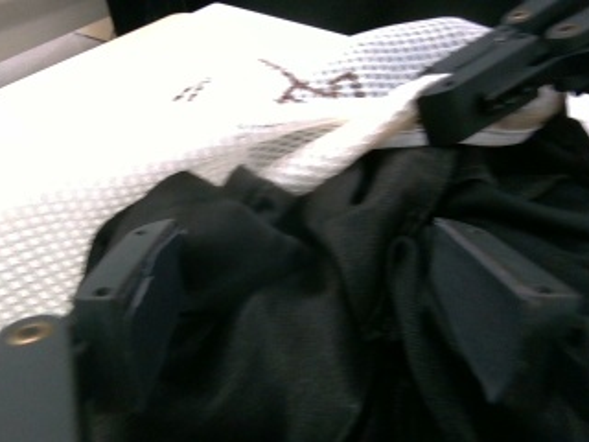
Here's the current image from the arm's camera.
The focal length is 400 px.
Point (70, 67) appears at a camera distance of 37.2 centimeters.
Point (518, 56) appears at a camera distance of 13.8 centimeters.
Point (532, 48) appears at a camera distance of 13.9 centimeters.
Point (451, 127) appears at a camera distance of 13.4 centimeters.
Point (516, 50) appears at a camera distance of 13.8 centimeters.
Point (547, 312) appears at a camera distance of 6.5 centimeters.
